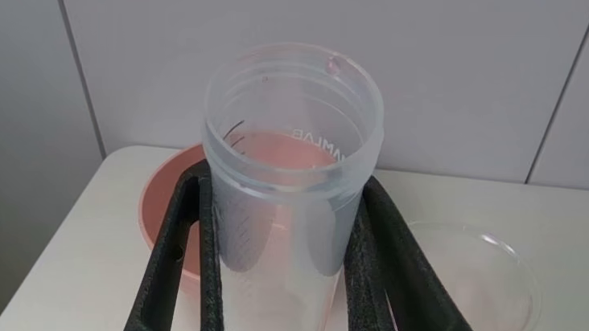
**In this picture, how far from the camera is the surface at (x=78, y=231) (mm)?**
The surface at (x=78, y=231) sits about 429 mm away.

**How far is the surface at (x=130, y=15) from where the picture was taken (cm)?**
Looks like 41.6 cm.

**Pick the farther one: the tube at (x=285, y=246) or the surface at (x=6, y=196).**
The more distant is the surface at (x=6, y=196).

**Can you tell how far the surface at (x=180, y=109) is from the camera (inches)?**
It's roughly 18.7 in from the lens.

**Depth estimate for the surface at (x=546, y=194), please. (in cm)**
Somewhere near 46.7 cm.

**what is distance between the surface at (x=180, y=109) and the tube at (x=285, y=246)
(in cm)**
Around 38.6 cm, point to point.

